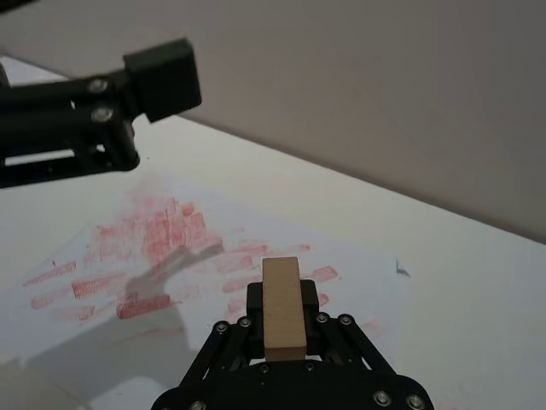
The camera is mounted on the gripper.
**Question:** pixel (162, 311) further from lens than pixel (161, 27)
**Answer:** No.

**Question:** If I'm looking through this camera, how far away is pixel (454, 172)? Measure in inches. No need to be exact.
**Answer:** 13 inches.

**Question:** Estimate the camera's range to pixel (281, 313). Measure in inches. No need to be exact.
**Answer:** 6 inches.

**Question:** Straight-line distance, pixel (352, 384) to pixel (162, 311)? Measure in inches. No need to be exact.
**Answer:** 8 inches.

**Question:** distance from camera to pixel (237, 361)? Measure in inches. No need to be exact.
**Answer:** 5 inches.

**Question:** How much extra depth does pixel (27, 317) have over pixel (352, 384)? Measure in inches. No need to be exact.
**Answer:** 6 inches.

